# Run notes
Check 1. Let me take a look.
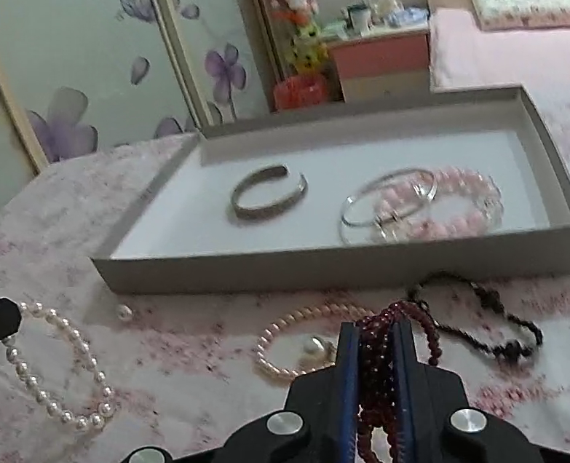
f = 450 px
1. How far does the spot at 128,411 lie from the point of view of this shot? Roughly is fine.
In this image, the depth of the spot at 128,411 is roughly 24 centimetres.
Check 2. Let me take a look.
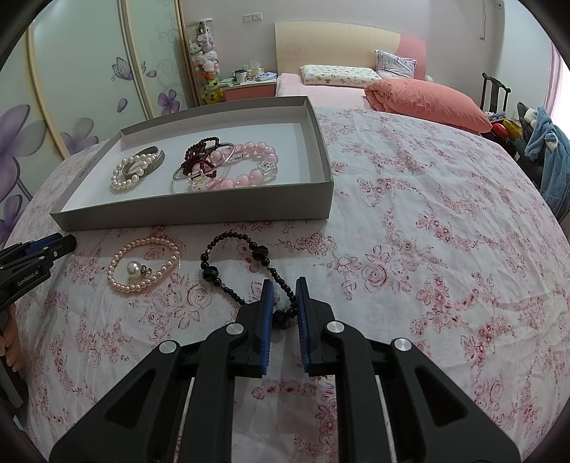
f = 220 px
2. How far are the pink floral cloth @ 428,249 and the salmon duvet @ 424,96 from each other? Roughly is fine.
The estimated distance from the salmon duvet @ 424,96 to the pink floral cloth @ 428,249 is 112 centimetres.
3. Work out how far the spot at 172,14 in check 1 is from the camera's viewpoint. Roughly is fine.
The spot at 172,14 in check 1 has a depth from the camera of 154 centimetres.
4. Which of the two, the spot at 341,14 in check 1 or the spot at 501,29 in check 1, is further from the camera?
Of the spot at 341,14 in check 1 and the spot at 501,29 in check 1, the more distant from the viewpoint is the spot at 341,14 in check 1.
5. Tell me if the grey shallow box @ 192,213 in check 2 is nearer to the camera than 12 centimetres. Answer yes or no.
No.
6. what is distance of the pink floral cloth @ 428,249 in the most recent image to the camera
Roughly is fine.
The pink floral cloth @ 428,249 in the most recent image has a depth from the camera of 14 centimetres.
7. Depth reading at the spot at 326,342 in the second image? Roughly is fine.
In camera coordinates, the spot at 326,342 in the second image has a depth of 7 centimetres.
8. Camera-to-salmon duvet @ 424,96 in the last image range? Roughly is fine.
The distance between the camera and the salmon duvet @ 424,96 in the last image comes out to 78 centimetres.
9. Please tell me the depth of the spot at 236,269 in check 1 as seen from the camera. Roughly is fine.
The distance from the camera to the spot at 236,269 in check 1 is 27 centimetres.
